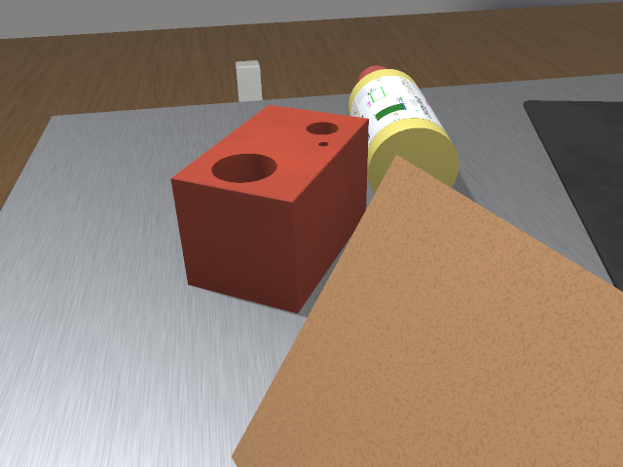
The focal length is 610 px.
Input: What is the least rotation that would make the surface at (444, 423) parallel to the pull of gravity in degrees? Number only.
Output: 33
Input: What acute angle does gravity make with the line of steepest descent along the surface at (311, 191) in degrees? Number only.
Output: 0
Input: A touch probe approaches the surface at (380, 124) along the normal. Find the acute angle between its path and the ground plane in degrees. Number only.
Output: 50
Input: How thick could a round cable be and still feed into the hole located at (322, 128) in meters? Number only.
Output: 0.018
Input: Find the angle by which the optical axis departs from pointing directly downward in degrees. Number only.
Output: 58
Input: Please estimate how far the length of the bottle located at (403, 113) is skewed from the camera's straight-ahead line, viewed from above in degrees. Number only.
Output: 2
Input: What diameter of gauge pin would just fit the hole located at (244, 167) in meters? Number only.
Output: 0.031
